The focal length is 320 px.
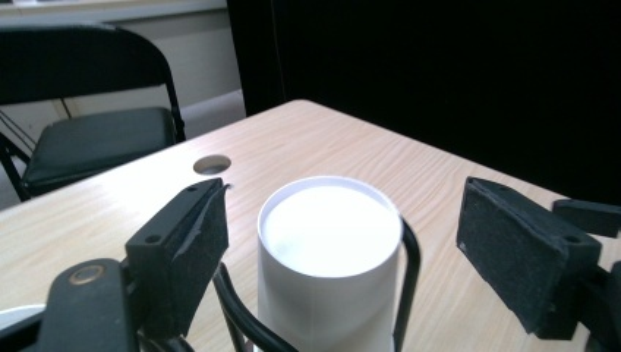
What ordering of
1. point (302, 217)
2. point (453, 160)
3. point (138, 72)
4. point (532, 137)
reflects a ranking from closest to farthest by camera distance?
point (302, 217), point (453, 160), point (138, 72), point (532, 137)

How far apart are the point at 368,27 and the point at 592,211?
108.5cm

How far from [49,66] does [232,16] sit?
0.74 metres

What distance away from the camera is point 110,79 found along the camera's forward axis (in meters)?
0.78

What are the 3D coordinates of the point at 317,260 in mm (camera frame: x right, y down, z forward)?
(2, 30, 115)

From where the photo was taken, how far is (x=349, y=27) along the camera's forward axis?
1.21 meters

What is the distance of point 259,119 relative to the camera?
1.788 feet

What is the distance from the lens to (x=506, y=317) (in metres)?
0.25

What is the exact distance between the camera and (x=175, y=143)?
990 mm

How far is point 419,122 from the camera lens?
114.5 cm

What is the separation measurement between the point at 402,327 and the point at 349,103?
1244 millimetres

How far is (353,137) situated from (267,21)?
3.556 feet

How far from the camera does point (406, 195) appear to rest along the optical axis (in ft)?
1.23

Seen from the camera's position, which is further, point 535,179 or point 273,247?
point 535,179

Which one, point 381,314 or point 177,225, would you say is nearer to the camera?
point 177,225

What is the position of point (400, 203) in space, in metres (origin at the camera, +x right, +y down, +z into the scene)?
(0.102, 0.031, 0.364)

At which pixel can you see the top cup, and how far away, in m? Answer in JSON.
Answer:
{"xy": [330, 248], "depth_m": 0.120}

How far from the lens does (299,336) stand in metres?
0.12
